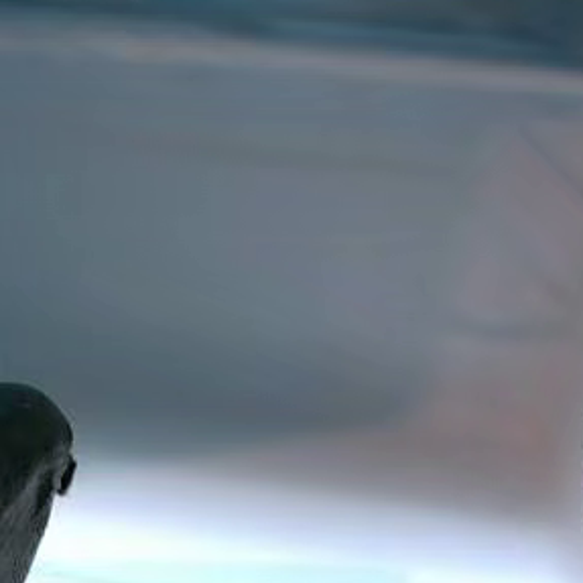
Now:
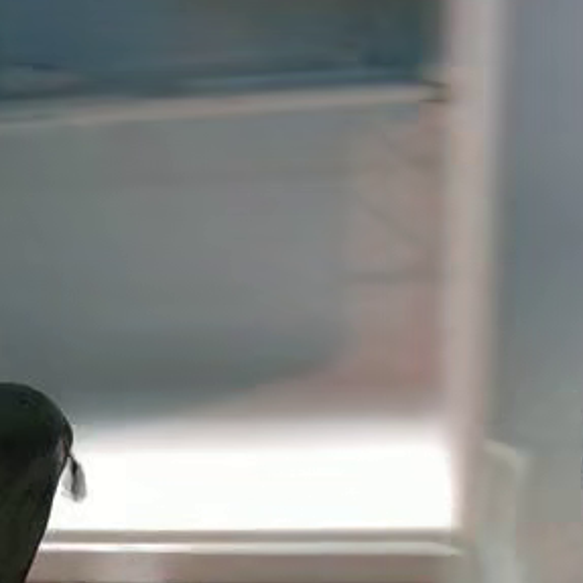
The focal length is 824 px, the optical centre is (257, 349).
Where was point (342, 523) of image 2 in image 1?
out of view
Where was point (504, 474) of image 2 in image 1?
out of view
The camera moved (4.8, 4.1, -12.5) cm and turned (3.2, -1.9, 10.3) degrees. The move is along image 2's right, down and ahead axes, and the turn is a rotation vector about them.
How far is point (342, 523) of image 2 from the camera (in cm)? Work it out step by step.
In image 1: out of view, so can't triangulate
Depth by eye ≈ 39.6 cm
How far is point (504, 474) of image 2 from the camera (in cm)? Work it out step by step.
In image 1: out of view, so can't triangulate
Depth by eye ≈ 23.0 cm
